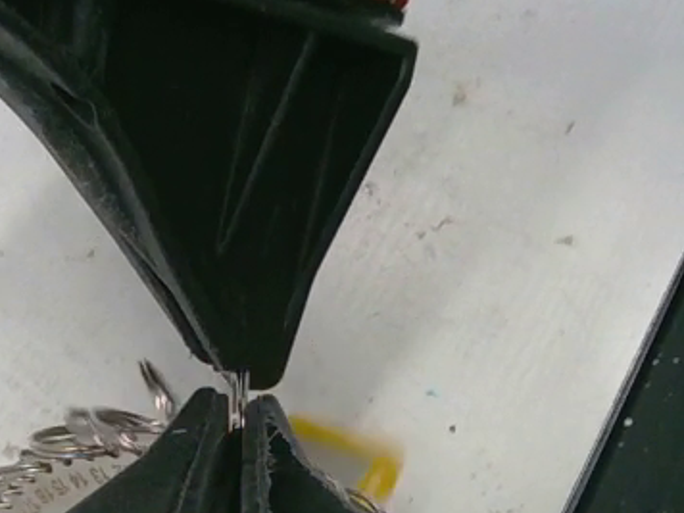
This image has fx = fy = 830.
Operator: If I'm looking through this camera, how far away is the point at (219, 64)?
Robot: It's roughly 152 mm from the lens.
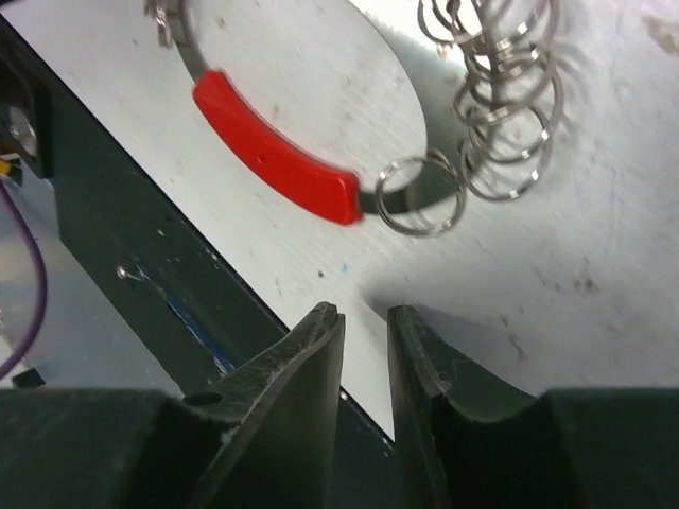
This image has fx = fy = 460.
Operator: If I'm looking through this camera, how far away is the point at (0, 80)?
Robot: It's roughly 293 mm from the lens.
